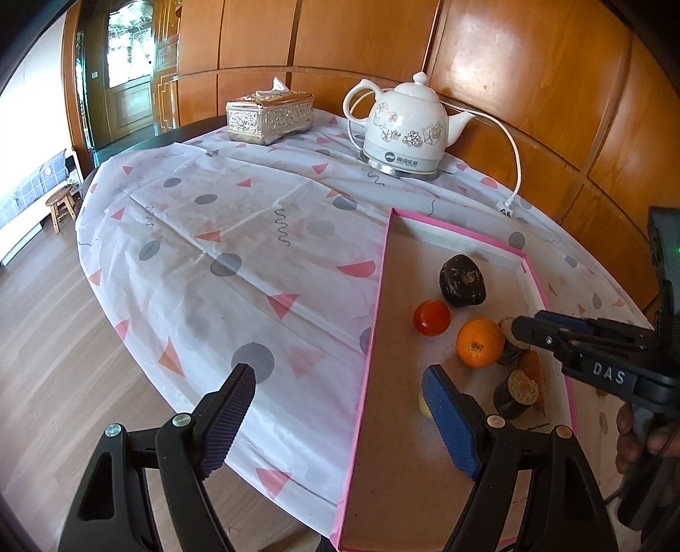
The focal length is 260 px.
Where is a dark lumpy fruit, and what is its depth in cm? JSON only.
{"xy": [461, 280], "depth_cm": 21.6}
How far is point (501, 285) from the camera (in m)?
0.26
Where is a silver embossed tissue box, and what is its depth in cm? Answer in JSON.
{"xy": [260, 117], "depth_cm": 39.7}
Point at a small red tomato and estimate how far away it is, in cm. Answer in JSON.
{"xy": [430, 317], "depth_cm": 18.8}
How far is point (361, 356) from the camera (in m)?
0.18
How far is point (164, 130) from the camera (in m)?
1.62
